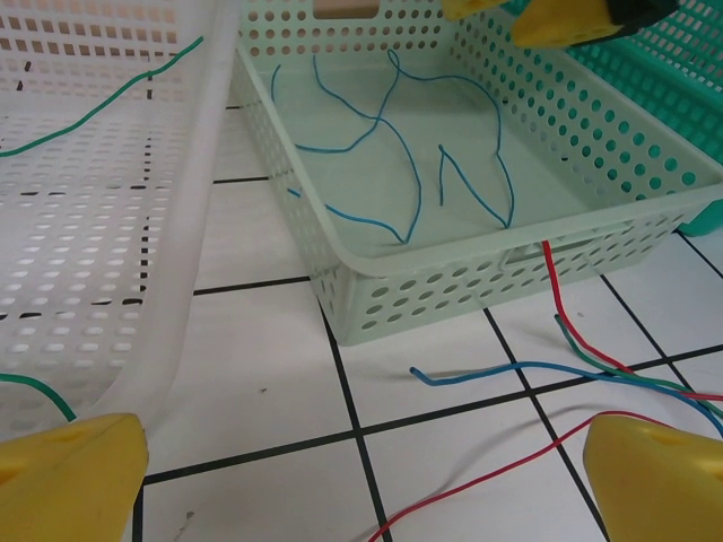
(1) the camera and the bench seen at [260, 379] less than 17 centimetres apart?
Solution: no
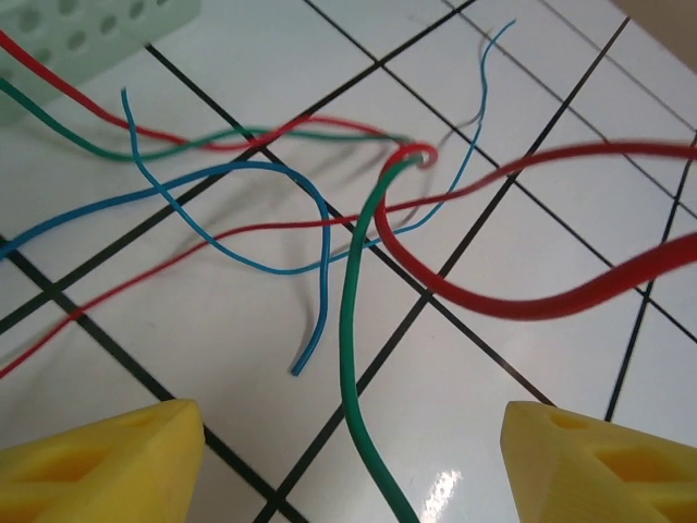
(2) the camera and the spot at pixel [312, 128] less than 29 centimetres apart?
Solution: yes
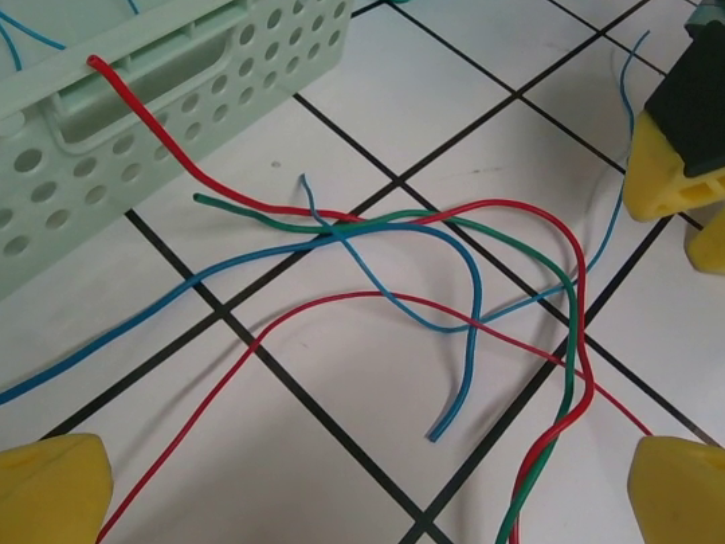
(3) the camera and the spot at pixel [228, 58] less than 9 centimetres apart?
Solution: no
